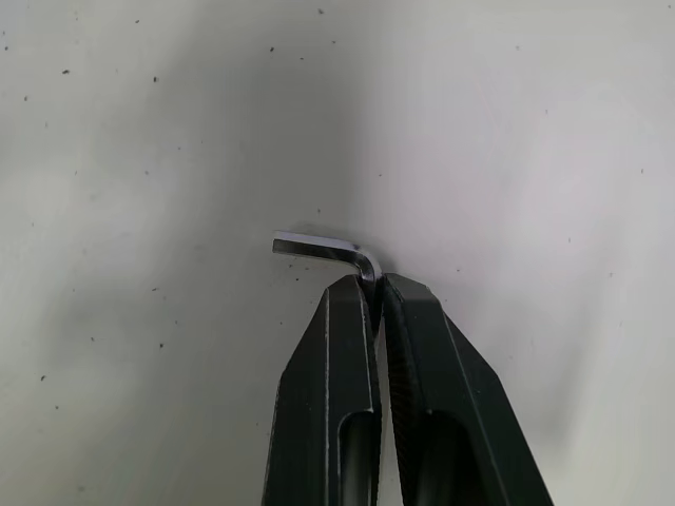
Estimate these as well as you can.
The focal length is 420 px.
Q1. Distance of the loose hex key from the lens, in centimetres?
A1. It's 10.1 centimeters away.

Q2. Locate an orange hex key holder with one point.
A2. No orange hex key holder in view, so I can't say.

Q3. In this picture, how far from the camera is point (391, 194), in centimetres?
A3. It's roughly 10.6 centimeters from the lens.

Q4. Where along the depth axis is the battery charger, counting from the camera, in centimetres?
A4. This image doesn't seem to have a battery charger in it.

Q5. Of point (405, 445) and point (505, 61), which sits deeper in the scene?
A5. That would be point (505, 61).

